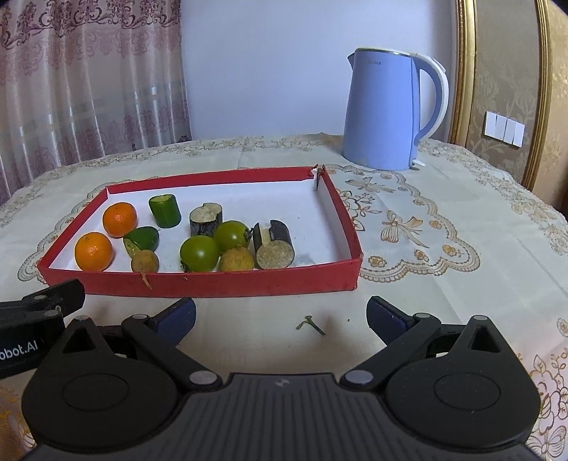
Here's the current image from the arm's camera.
### For my depth test, please say which of the spot at (366, 153) and the spot at (420, 42) is the farther object.
the spot at (420, 42)

### nearer the camera? the spot at (226, 64) or the spot at (492, 340)
the spot at (492, 340)

### How far does the camera sit from the spot at (468, 58)?
568 mm

### Which is the far one, the spot at (265, 147) or the spot at (55, 221)?
the spot at (265, 147)

### How far from the spot at (468, 58) is the spot at (492, 340)?
982 mm

### The spot at (55, 221) is how far from the spot at (226, 64)?
1055 mm

